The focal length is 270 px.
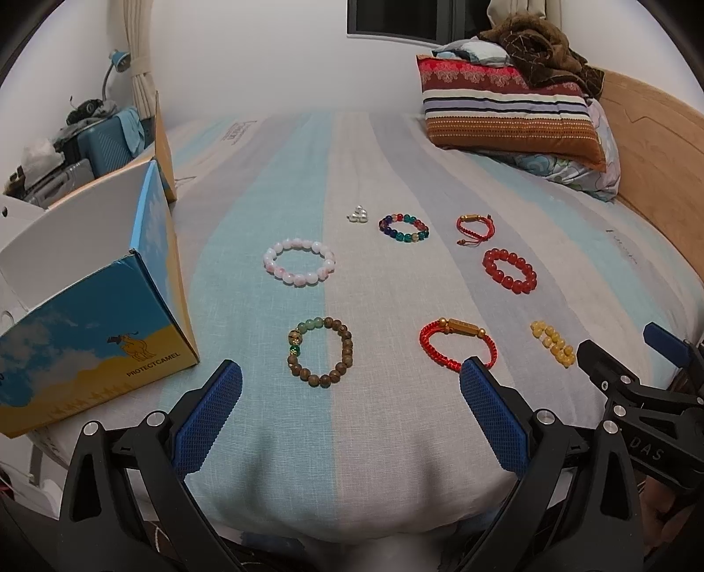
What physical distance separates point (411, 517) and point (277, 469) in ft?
0.298

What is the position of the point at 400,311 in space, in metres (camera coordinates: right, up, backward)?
(0.045, -0.020, -0.241)

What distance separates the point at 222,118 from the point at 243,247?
110.3cm

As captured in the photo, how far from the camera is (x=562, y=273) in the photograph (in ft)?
0.959

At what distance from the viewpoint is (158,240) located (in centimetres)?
18.8

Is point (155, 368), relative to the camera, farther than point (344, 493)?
Yes

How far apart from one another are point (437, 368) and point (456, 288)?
10.1 cm

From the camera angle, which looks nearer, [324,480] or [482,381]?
[482,381]

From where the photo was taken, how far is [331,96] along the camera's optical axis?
1.006 m

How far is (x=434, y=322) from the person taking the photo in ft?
0.743

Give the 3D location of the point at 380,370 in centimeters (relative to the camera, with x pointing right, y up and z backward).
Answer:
(2.3, -6.2, -19.8)

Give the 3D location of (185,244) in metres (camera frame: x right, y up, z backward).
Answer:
(-0.222, 0.060, -0.312)

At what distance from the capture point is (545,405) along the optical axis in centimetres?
16.9

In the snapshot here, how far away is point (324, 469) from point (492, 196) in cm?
54.1

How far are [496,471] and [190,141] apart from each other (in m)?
1.221

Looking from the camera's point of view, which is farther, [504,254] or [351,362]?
[504,254]

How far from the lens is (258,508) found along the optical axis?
120 mm

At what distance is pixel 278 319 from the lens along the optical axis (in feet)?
0.758

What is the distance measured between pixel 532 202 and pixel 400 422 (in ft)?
1.837

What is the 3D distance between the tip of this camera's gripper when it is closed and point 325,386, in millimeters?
69

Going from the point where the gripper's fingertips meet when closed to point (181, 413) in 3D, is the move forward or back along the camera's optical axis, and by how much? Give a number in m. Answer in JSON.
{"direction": "back", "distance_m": 0.063}

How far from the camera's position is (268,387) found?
18.4 cm

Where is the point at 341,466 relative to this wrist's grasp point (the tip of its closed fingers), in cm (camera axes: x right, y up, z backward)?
(-0.5, -7.9, -1.6)

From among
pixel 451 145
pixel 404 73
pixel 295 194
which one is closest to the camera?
pixel 295 194

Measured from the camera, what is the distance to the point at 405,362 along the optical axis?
20.3 cm

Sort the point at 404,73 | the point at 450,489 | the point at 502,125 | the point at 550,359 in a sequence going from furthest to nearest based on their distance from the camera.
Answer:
the point at 404,73 → the point at 502,125 → the point at 550,359 → the point at 450,489

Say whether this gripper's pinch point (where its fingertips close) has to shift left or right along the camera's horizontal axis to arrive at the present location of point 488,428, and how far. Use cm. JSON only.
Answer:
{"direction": "right", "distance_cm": 5.0}
